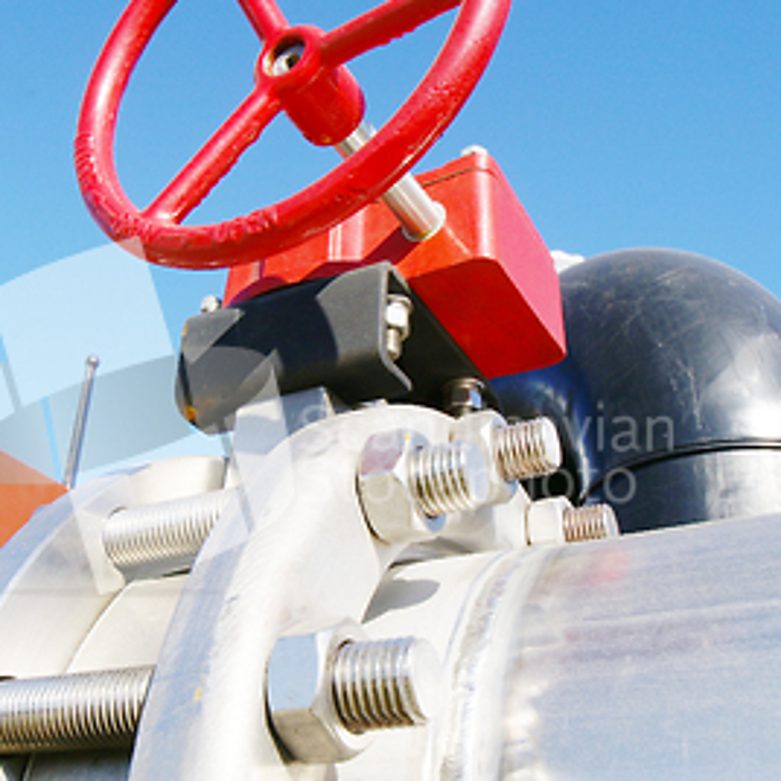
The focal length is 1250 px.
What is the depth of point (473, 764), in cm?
46.9
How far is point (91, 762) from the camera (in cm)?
55.5
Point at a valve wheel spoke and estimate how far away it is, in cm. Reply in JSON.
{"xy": [397, 16], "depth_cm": 70.9}
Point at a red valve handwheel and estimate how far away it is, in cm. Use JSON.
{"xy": [304, 59], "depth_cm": 69.1}
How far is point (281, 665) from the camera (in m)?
0.462
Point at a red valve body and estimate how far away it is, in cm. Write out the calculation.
Pixel: (447, 266)
Edges: (234, 266), (558, 287)
Apparent size = √((558 - 234)² + (287 - 266)²) = 325 px
Physical size ≈ 20.8 cm
Distance from the camera = focal length · physical size / apparent size = 1250 · 20.8 / 325 = 80.0 cm
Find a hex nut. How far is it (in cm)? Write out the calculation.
Pixel: (310, 697)
Edges: (304, 636), (319, 762)
Apparent size = √((319 - 304)² + (762 - 636)²) = 127 px
Physical size ≈ 4.6 cm
Distance from the camera = focal length · physical size / apparent size = 1250 · 4.6 / 127 = 45.3 cm
